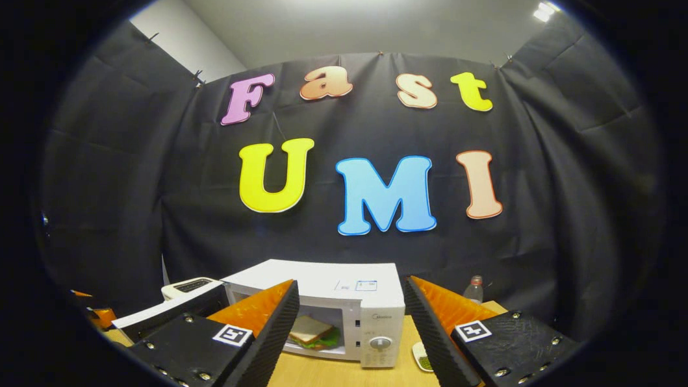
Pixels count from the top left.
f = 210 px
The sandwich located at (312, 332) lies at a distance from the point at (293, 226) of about 41.2 cm.
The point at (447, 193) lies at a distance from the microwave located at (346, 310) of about 56.8 cm.
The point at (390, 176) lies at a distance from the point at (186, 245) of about 93.7 cm.
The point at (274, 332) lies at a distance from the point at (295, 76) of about 109.9 cm.
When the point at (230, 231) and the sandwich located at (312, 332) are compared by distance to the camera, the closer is the sandwich located at (312, 332).
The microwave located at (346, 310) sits 33.6 cm from the camera.
